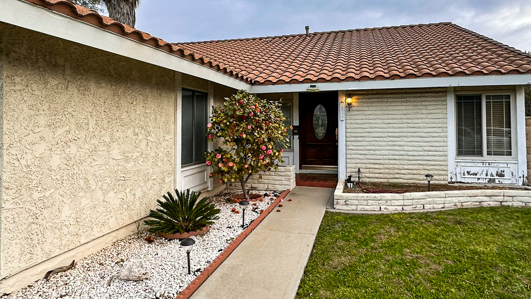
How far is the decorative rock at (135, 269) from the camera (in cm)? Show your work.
Edge pixels: (120, 271), (151, 270)
True size: about 37.1 cm
Size in the image = sqrt((151 - 120)^2 + (271 - 270)^2) = 31 px
Focal length: about 300 px
Distance from the camera = focal length * true size / size in the image = 300 * 37.1 / 31 = 359.0 cm
